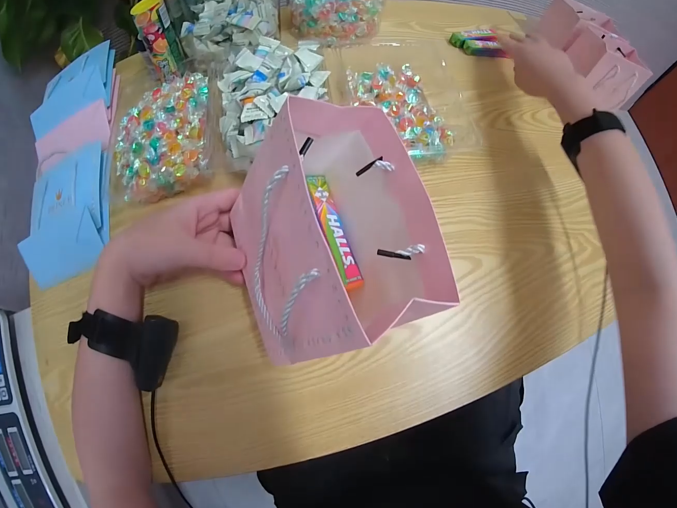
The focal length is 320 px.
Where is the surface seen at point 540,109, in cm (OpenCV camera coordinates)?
(29.1, -22.2, 37.0)

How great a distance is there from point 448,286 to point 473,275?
0.495 ft

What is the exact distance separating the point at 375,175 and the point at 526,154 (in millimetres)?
261

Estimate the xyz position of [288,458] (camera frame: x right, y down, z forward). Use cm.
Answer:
(-5.3, 19.0, 25.5)

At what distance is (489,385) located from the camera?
0.908 ft

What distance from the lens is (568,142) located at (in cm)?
24.9

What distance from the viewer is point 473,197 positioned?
32.1 centimetres

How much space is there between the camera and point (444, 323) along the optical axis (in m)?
0.290

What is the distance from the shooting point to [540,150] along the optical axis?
1.149 feet

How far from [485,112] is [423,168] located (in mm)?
143

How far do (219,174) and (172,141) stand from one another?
0.063 meters

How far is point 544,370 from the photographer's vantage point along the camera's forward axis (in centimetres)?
41.3

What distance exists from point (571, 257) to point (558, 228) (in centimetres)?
4.0

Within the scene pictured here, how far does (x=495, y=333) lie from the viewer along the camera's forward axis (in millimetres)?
290

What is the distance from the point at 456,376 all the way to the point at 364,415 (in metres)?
0.097

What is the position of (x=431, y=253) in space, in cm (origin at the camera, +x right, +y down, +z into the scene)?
(5.5, -0.1, 18.5)

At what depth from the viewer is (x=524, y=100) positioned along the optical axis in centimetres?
37.4

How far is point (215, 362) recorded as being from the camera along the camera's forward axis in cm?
26.9
